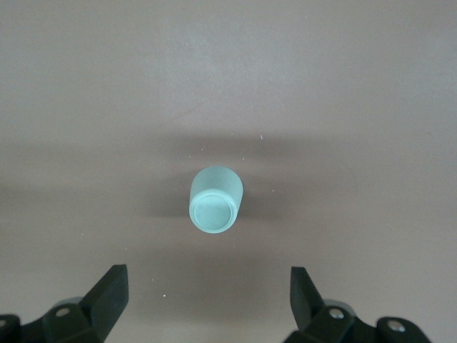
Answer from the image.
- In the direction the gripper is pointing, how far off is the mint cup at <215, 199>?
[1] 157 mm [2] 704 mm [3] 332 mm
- 1
